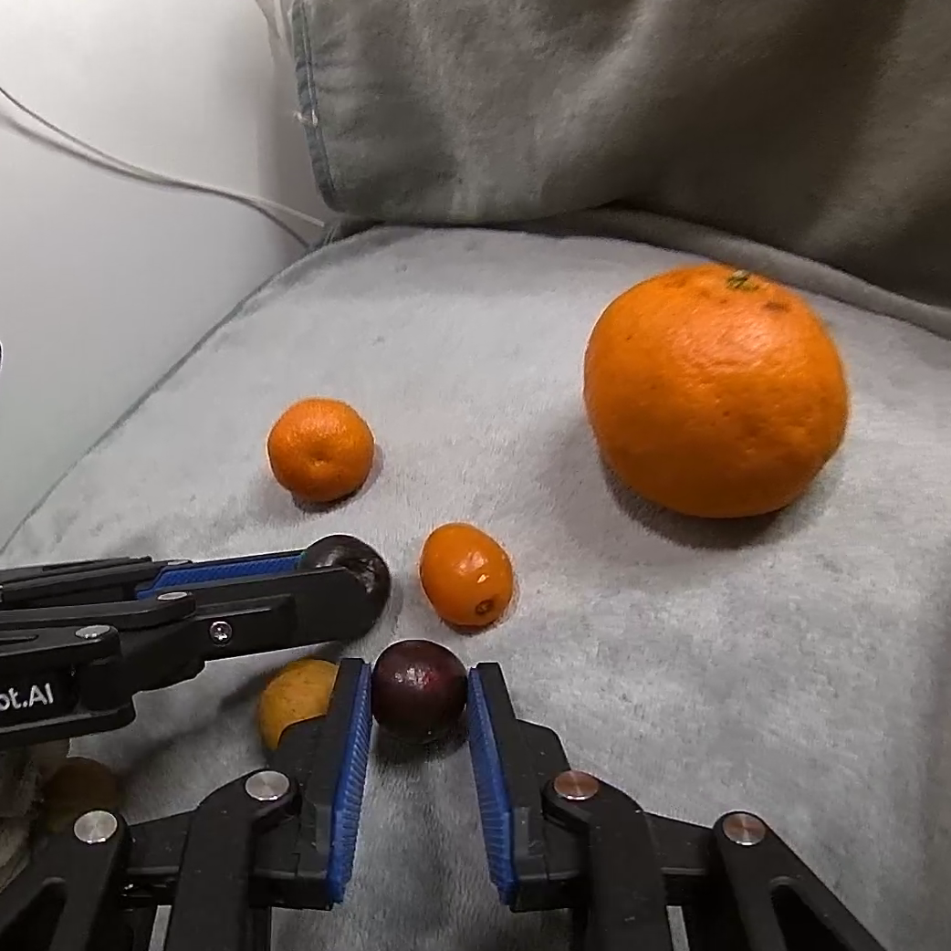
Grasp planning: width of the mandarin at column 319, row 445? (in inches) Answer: Close to 1.4 in.
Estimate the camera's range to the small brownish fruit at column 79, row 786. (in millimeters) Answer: Somewhere near 139 mm.
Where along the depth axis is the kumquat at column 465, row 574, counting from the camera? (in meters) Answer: It's about 0.137 m away.
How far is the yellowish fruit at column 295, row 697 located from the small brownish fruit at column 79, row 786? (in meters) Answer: My estimate is 0.084 m.
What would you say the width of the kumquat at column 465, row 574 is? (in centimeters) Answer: The kumquat at column 465, row 574: about 2.4 cm.
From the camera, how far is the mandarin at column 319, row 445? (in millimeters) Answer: Its depth is about 185 mm.
